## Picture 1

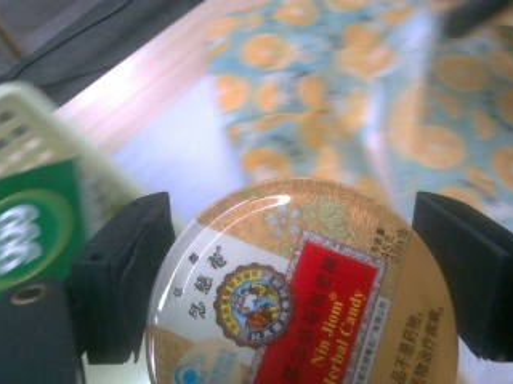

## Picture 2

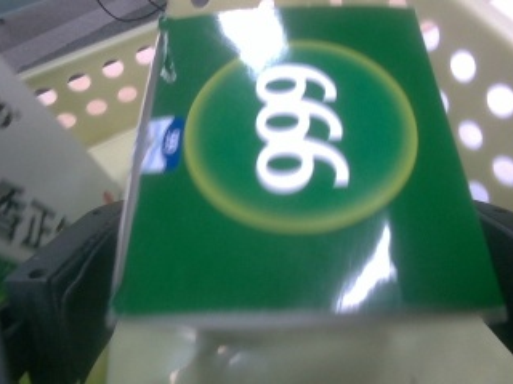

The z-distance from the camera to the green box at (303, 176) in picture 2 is 7.5 centimeters.
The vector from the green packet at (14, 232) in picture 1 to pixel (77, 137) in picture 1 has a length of 6.5 centimeters.
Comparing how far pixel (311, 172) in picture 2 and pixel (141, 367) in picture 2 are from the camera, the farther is pixel (141, 367) in picture 2.
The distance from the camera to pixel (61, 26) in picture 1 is 138.2 centimeters.
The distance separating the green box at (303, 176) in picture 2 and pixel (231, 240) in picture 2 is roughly 2.1 centimeters.
